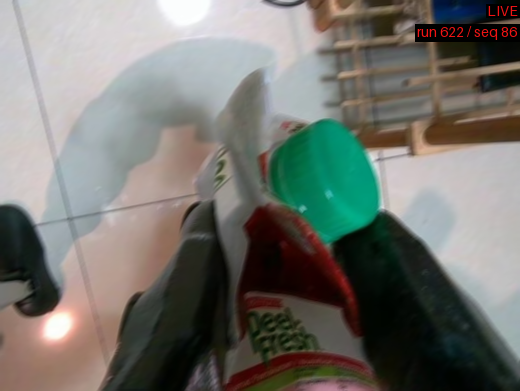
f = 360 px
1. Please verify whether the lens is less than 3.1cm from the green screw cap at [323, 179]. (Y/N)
N.
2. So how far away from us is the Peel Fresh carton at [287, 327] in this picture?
9.2cm.
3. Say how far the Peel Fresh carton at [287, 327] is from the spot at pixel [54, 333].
69.4cm.
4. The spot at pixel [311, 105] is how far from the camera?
63.7cm.
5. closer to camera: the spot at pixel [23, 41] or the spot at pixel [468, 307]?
The spot at pixel [468, 307].
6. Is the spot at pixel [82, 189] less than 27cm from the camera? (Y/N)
N.
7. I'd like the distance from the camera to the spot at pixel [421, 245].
7.0cm.
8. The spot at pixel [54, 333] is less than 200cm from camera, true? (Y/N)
Y.
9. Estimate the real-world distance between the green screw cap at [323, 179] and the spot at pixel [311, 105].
59.2cm.
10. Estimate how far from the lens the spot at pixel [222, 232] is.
7.3cm.
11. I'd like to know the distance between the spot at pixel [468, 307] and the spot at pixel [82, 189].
65.1cm.
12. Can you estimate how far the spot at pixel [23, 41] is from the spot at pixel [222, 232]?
67.0cm.
